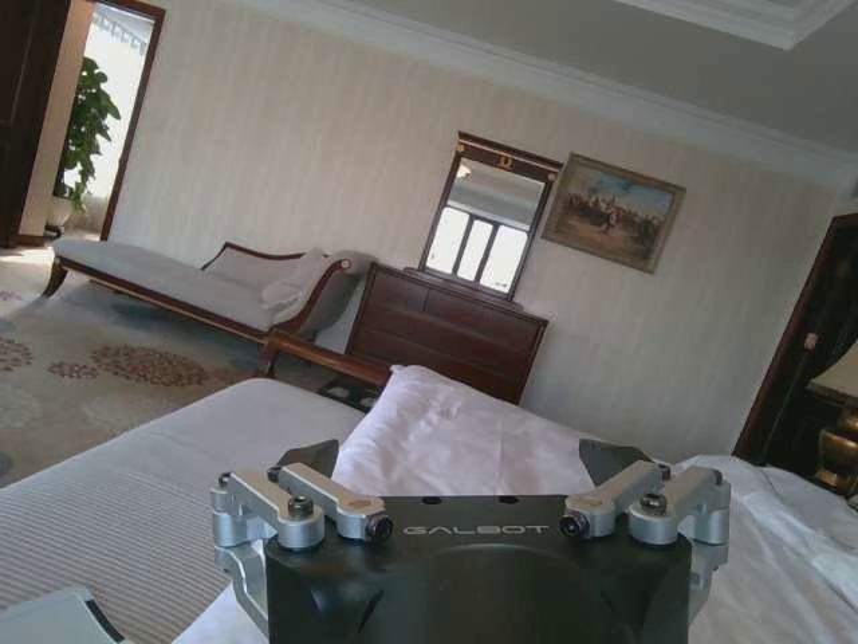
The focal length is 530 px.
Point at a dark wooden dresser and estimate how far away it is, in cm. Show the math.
Position in the image: (472, 338)
Endpoints: (360, 306), (533, 359)
Size in pixels = √((533 - 360)² + (359 - 306)²) = 181 px
Physical size ≈ 112.4 cm
Depth = focal length × physical size / size in pixels = 530 × 112.4 / 181 = 329.1 cm
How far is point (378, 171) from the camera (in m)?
3.685
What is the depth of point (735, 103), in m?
3.190
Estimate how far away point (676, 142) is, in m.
3.477
